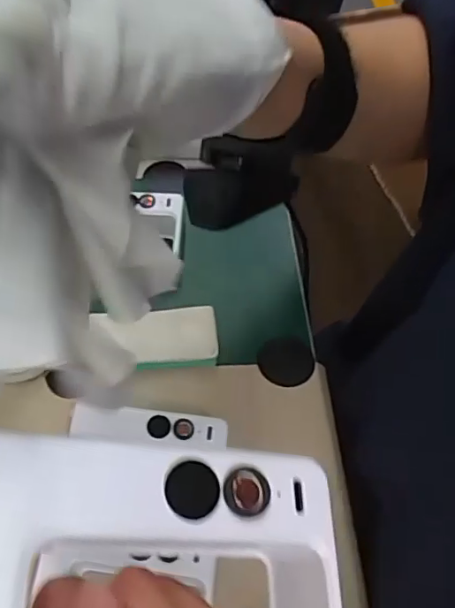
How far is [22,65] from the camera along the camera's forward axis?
0.307 feet

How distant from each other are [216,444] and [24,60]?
24.8cm

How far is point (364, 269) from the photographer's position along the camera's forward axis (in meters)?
0.68

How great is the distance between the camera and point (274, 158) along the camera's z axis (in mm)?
262

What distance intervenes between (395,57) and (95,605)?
0.947 feet

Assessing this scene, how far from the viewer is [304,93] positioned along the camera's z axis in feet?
0.77

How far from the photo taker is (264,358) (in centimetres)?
36.9

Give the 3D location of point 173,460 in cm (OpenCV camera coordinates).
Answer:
(-1.3, 3.8, 12.6)

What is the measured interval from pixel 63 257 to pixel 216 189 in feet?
0.53

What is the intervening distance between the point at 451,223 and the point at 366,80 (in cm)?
8.6

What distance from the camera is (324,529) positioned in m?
0.14

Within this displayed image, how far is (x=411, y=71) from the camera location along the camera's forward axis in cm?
29.8

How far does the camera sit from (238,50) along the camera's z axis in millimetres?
161

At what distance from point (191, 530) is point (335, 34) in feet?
0.69

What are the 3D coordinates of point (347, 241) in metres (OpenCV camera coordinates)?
(0.139, -0.072, 0.662)

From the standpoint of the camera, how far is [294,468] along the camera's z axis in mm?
141

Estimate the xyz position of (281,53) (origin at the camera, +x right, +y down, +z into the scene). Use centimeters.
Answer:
(1.6, -8.1, 18.3)
